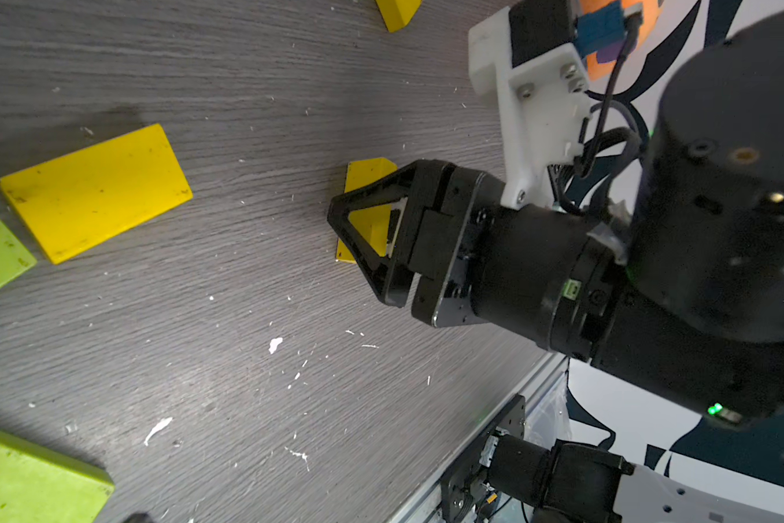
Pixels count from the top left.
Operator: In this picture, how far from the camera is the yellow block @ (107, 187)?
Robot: 5.9 in.
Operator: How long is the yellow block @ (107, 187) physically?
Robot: 2.3 in.
